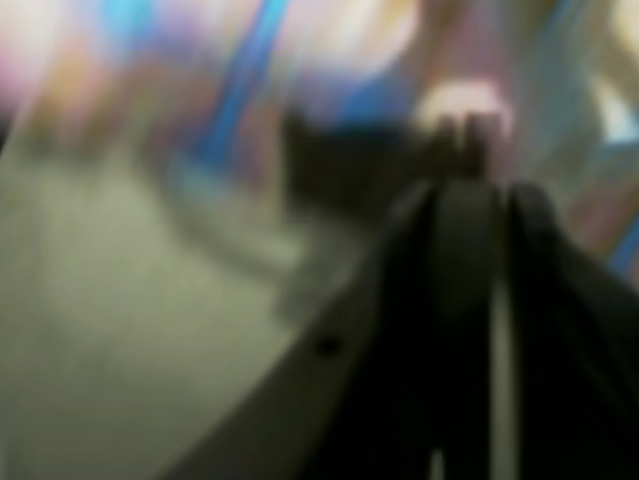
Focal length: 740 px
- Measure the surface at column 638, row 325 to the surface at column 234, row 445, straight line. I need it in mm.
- approx. 46 millimeters
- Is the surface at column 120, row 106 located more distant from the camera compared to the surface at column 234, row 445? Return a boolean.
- true
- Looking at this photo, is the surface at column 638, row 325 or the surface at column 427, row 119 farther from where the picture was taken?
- the surface at column 427, row 119
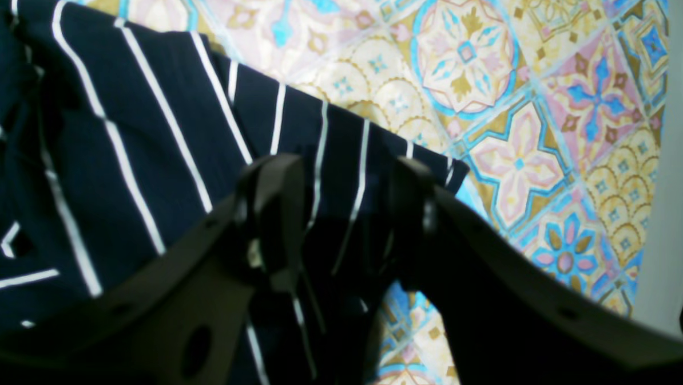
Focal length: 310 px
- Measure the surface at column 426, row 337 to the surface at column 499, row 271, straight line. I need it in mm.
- approx. 175 millimeters
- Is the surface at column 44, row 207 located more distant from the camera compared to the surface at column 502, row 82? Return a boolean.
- false
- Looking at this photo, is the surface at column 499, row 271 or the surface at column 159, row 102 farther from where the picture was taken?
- the surface at column 159, row 102
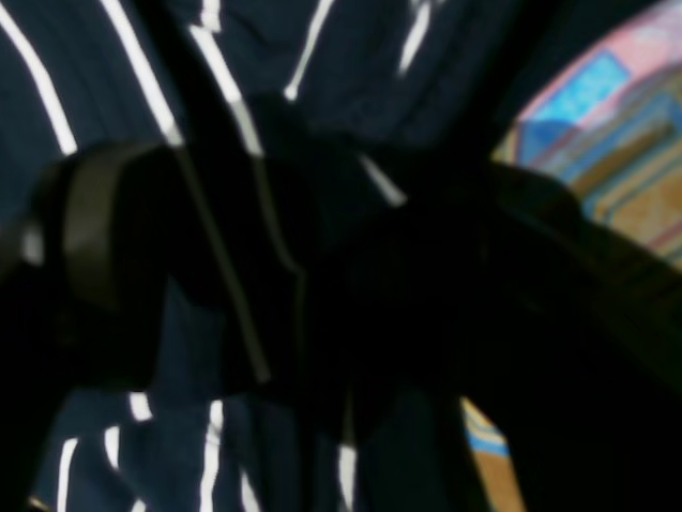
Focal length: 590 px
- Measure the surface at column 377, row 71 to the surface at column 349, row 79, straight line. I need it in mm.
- approx. 6 millimeters
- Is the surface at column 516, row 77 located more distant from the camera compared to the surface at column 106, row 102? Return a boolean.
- false
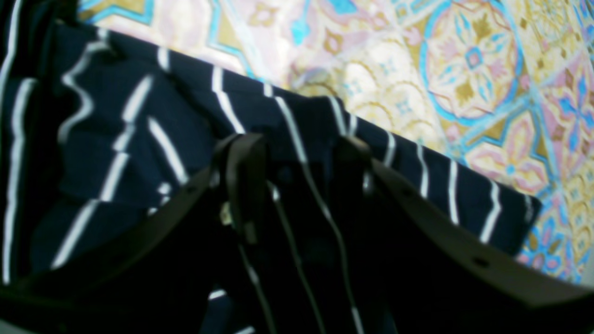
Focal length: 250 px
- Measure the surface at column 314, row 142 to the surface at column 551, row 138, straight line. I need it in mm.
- approx. 205 millimeters
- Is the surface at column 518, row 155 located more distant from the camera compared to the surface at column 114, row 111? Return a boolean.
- true
